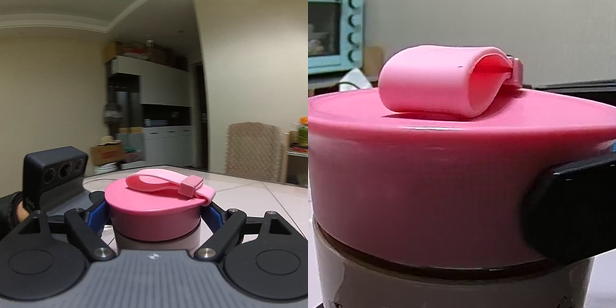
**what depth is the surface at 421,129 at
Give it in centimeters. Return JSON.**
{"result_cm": 6.6}

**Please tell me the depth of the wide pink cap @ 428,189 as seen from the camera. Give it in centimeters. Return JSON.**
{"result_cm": 6.9}

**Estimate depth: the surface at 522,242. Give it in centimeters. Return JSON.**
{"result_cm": 7.3}

